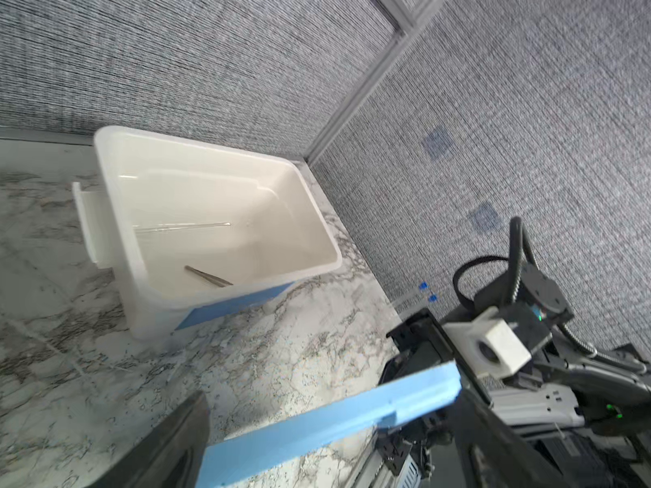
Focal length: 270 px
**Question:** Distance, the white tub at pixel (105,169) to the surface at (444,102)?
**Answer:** It's about 76.5 centimetres.

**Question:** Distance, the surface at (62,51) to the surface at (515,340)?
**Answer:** It's about 66.1 centimetres.

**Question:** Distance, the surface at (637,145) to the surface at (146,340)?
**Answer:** It's about 95.9 centimetres.

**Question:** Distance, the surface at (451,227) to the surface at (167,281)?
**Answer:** It's about 71.0 centimetres.

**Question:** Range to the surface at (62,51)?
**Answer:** Close to 41.8 centimetres.

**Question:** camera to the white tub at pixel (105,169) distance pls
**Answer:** Somewhere near 30.5 centimetres.

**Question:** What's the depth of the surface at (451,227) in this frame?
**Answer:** Roughly 78.0 centimetres from the viewpoint.

